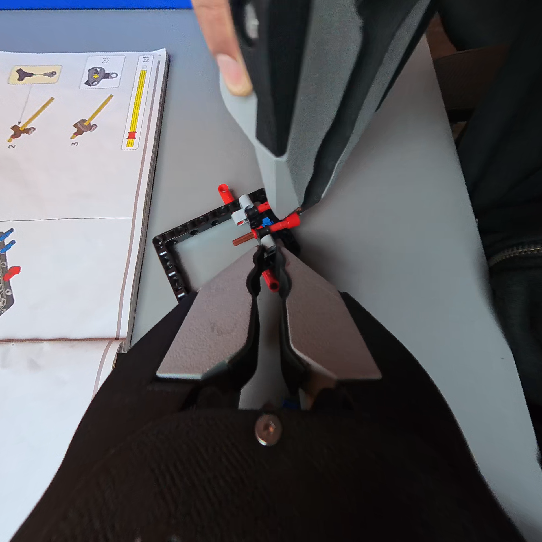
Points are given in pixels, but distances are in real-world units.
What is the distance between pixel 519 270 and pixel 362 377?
150 mm

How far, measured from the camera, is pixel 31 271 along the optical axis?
0.154m

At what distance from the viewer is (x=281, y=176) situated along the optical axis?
0.314ft

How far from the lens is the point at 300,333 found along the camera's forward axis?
0.253ft

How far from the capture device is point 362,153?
18.8cm

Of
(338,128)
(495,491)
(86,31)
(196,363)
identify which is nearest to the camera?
(196,363)

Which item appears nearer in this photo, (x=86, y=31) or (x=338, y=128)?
(x=338, y=128)

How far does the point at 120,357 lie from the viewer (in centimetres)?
14.0

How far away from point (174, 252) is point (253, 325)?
110mm

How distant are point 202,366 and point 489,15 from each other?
1.053 m

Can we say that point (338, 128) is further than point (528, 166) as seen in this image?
No

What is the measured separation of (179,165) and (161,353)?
166 mm

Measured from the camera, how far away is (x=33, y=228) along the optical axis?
163 mm

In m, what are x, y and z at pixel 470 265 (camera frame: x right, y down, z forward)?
(0.141, -0.004, 0.161)

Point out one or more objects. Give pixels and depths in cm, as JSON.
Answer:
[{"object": "red pin", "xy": [288, 221], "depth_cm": 14.3}, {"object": "lego assembly", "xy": [252, 220], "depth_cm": 15.1}, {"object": "open instruction booklet", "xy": [73, 205], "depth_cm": 16.9}, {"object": "grey counter", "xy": [381, 264], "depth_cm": 16.1}]

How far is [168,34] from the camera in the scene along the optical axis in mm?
230

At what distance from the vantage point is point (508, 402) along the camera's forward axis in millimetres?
135

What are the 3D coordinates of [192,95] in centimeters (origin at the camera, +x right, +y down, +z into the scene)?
(-7.2, -16.0, 20.7)
